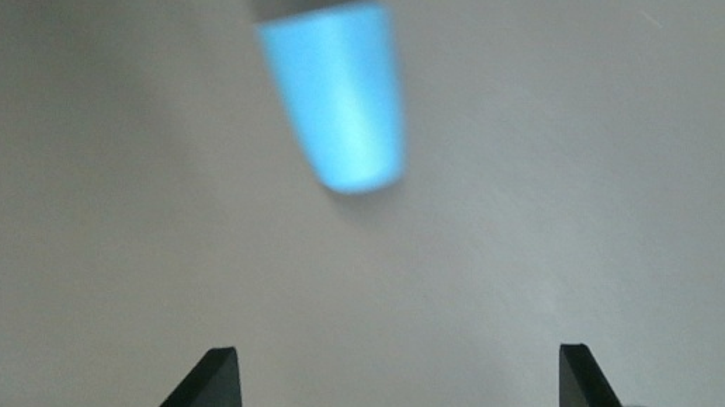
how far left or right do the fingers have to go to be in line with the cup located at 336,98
Roughly 4.5 centimetres to the left.

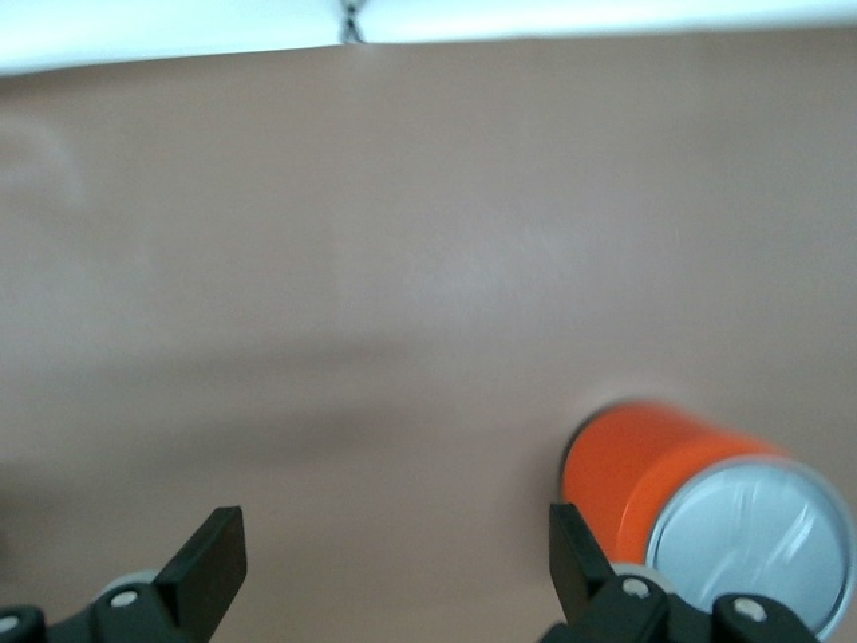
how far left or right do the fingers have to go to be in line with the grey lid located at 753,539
Roughly 26.0 centimetres to the right.

